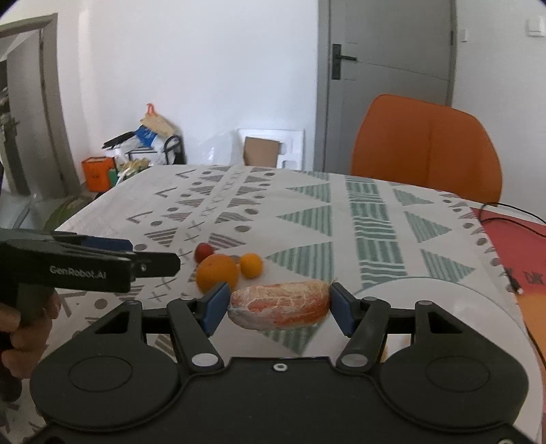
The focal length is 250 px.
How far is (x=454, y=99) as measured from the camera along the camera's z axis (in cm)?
118.9

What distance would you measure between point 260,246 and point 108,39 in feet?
7.981

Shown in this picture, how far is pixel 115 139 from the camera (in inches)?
66.92

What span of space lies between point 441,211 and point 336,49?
1.375 metres

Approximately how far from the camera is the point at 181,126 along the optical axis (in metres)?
1.738

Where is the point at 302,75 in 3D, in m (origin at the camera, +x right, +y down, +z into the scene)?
(0.138, -0.938, 1.392)

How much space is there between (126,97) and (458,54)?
248.3cm

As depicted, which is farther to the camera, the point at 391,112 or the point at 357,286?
the point at 391,112

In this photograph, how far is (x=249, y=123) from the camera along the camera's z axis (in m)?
1.639

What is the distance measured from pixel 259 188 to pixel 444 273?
305 millimetres

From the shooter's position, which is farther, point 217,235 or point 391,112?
point 391,112

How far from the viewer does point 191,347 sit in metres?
0.060

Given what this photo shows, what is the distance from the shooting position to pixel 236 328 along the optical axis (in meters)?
0.204

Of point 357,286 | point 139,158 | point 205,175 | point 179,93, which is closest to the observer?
point 357,286

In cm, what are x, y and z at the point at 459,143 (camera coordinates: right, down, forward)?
(51.9, -23.7, 57.9)

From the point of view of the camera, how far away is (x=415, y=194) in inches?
16.16

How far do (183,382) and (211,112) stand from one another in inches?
73.16

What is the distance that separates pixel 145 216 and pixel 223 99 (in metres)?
1.503

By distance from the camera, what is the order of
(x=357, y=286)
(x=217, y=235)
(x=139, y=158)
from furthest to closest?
(x=139, y=158) > (x=217, y=235) > (x=357, y=286)

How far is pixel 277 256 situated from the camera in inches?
10.93

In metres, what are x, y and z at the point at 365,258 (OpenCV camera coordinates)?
(0.097, 0.036, 0.276)

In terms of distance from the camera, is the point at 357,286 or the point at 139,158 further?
the point at 139,158

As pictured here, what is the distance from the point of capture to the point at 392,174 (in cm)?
62.5
